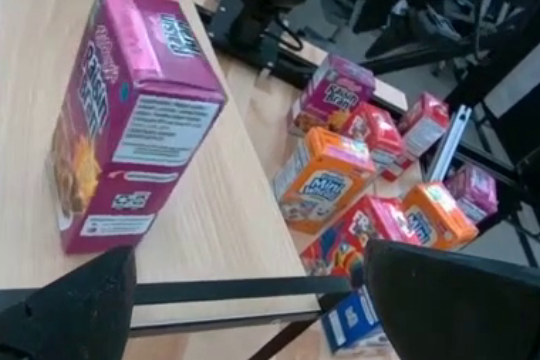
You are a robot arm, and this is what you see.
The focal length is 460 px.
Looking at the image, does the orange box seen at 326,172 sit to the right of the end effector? Yes.
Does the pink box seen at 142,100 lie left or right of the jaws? Left.
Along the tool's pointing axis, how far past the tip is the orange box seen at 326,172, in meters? 0.365 meters.
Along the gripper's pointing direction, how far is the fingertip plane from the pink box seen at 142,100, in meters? 0.082 meters.
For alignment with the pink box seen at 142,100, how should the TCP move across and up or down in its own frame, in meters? Left by 0.035 meters and up by 0.025 meters.
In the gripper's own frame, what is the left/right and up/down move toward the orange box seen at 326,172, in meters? Right by 0.115 meters and down by 0.100 meters.
